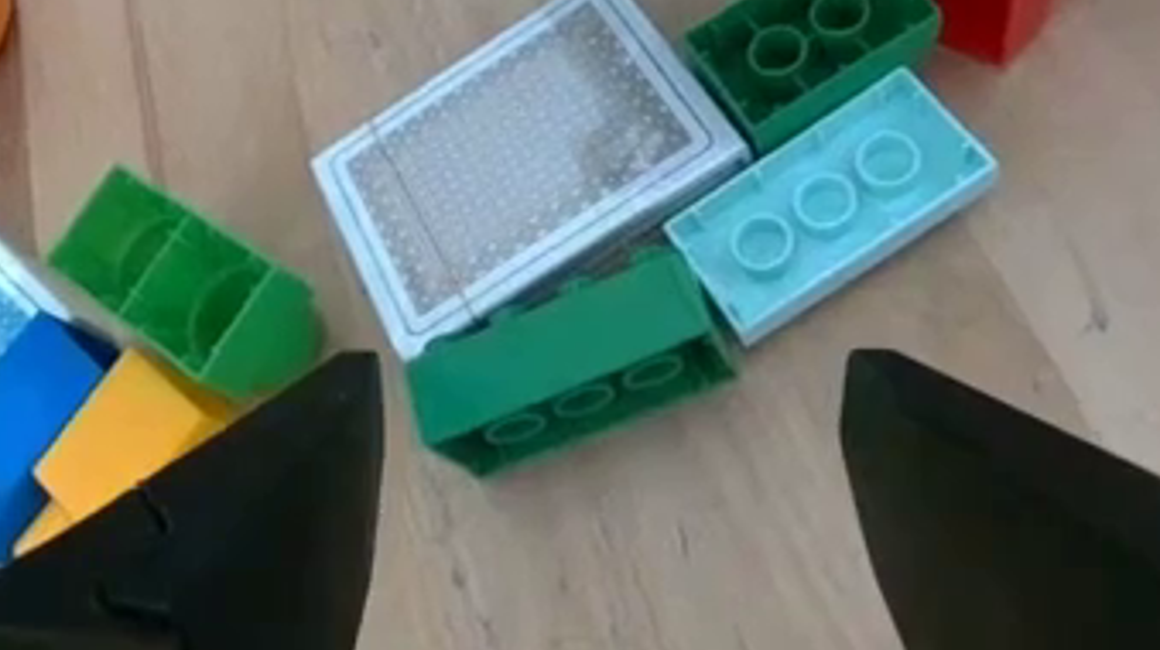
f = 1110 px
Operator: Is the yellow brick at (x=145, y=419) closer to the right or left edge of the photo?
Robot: left
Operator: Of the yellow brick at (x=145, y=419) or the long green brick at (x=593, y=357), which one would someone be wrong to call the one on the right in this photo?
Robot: the yellow brick
